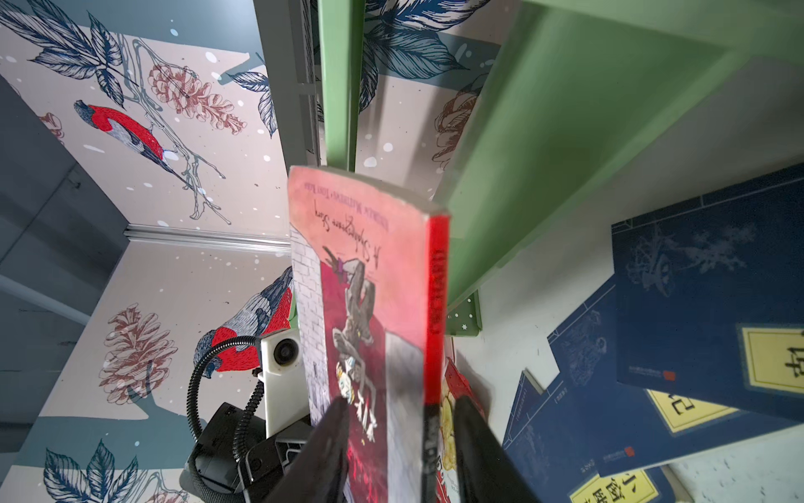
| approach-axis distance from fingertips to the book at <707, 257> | 10.8 centimetres |
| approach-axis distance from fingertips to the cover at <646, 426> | 8.1 centimetres |
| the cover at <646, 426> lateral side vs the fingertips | right |
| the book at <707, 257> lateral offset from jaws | right by 20.8 centimetres |
